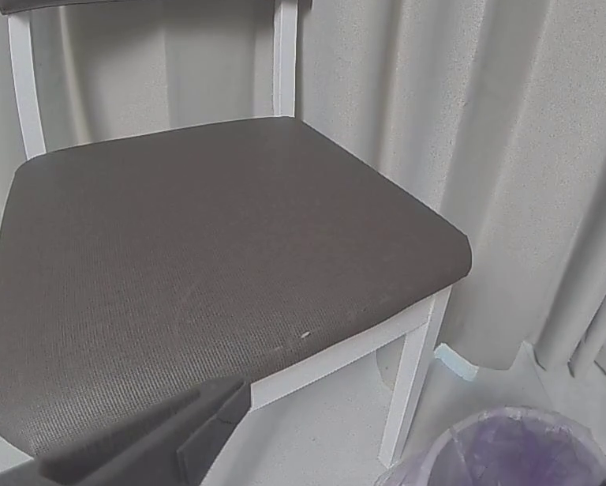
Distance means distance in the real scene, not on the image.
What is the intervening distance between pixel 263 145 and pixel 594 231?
20.49 inches

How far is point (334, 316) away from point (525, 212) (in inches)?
15.77

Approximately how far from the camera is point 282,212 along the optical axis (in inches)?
14.61

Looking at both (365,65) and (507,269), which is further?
(507,269)

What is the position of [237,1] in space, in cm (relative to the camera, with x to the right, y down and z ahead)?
(-10.6, -32.5, 51.5)

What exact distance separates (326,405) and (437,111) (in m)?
0.522

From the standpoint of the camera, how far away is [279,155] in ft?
1.522

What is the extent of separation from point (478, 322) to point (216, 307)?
1.801 ft

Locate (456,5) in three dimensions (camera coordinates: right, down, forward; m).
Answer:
(0.147, -0.242, 0.349)

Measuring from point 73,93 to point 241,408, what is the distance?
59.9 centimetres

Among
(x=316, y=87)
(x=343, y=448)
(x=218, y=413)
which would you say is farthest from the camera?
(x=343, y=448)

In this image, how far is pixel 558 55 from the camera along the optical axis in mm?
405

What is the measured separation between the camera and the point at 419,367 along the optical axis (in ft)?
1.488

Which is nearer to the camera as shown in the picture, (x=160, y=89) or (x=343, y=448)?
(x=160, y=89)

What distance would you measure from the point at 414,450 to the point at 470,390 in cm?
16.7

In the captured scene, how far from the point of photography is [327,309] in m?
0.284

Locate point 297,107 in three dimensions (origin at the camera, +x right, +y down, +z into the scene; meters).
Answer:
(-0.014, -0.200, 0.593)

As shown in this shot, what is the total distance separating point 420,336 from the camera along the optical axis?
1.374ft

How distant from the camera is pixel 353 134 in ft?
1.715

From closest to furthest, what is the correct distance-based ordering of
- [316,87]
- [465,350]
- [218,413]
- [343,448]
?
[218,413]
[316,87]
[343,448]
[465,350]

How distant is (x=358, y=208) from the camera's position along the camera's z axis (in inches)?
14.86

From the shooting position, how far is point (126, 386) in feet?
0.776

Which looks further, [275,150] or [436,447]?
[275,150]
